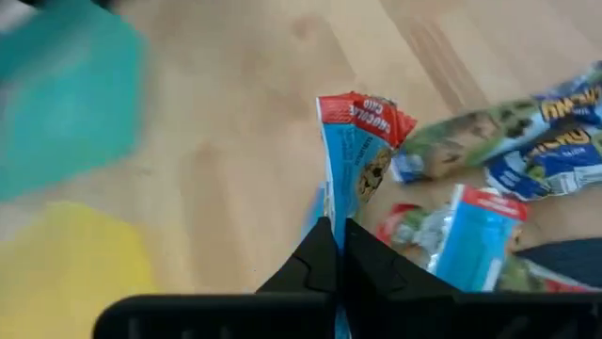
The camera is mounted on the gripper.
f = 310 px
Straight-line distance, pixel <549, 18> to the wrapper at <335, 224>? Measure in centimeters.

approx. 24.2 centimeters

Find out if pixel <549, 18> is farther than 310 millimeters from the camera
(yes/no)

no

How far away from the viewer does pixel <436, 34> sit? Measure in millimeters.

approx. 239 millimeters

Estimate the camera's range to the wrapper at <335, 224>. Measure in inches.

approx. 3.5 inches

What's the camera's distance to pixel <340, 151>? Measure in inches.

approx. 3.7 inches

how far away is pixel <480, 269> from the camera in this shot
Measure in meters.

approx. 0.156 meters

